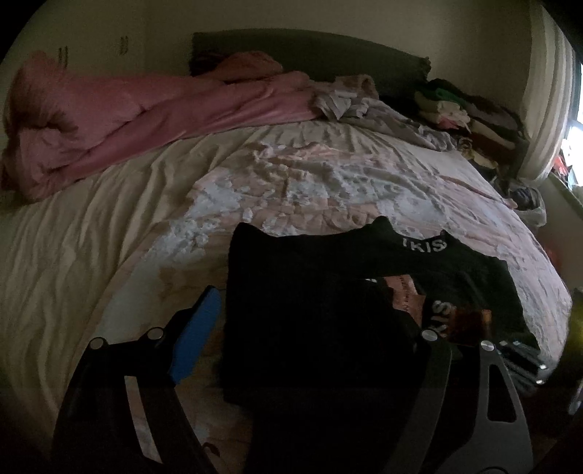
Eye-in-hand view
<question>Camera-to-point (473,210) range in metres?</question>
<answer>approx. 0.429 meters</answer>
<question>Give me the direct distance from point (265,199) to point (273,61). Report lengths in metres.</question>
<answer>approx. 1.544 meters</answer>
<question>the depth at point (206,129) in metres?</question>
<answer>approx. 0.619 meters</answer>
<question>Need the closer of point (343,80) and point (415,149) to the camera.</question>
<answer>point (415,149)</answer>
<question>Taking point (265,199) as the reference, how far behind it is point (273,61) in depth in metres?</question>
<answer>approx. 0.951 meters</answer>
<question>At what distance from the camera does point (348,73) appear in metres?</question>
<answer>approx. 1.428 meters</answer>
<question>Checking: how far is point (206,129) from point (473,210) in metres?</question>
<answer>approx. 0.797 meters</answer>
